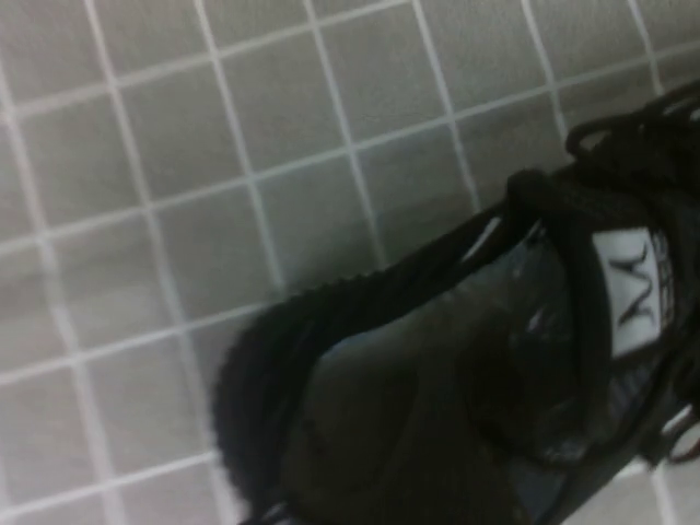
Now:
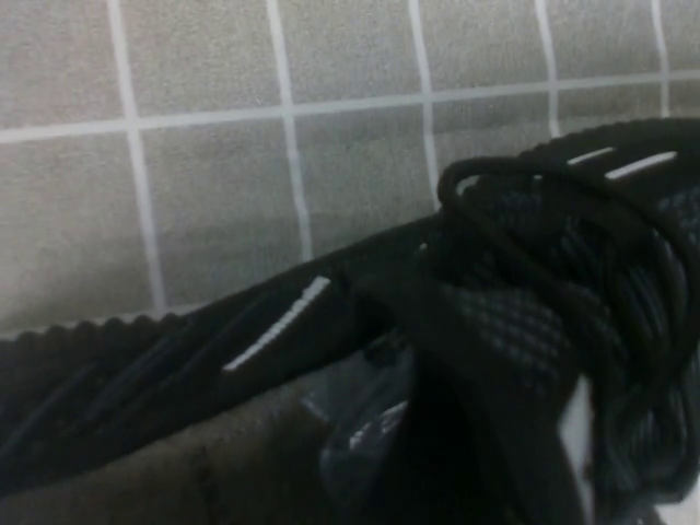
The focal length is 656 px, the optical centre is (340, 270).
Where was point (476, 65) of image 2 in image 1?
[586, 57]
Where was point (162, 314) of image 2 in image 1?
[385, 268]
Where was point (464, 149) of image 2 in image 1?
[586, 121]
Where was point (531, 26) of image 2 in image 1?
[625, 20]
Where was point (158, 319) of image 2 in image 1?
[383, 271]
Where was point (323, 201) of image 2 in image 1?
[484, 177]
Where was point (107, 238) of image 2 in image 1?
[345, 225]
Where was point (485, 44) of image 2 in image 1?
[591, 41]
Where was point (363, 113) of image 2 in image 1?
[505, 109]
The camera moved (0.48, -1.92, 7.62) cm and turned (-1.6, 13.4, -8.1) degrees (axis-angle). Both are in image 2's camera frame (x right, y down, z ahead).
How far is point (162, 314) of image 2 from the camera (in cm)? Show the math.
In image 1: (385, 268)
Lens distortion: small
Without the rotation = (385, 268) rotated by (1.6, -13.4, 8.1) degrees = (232, 245)
Parallax in x = 232 − 162 = 70 px
Pixels from centre = 232 − 340 = -108 px
Depth = (focal length × move right − pixels from centre × move ahead) / parallax = (656 × 0.48 − (-108) × 7.62) / 70 = (314.88 − (-822.96)) / 70 = 1137.84 / 70 = 16.3 cm
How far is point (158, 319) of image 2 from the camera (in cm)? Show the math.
In image 1: (383, 271)
Lens distortion: small
Without the rotation = (383, 271) rotated by (1.6, -13.4, 8.1) degrees = (230, 248)
Parallax in x = 230 − 158 = 72 px
Pixels from centre = 230 − 340 = -110 px
Depth = (focal length × move right − pixels from centre × move ahead) / parallax = (656 × 0.48 − (-110) × 7.62) / 72 = (314.88 − (-838.2)) / 72 = 1153.08 / 72 = 16.0 cm
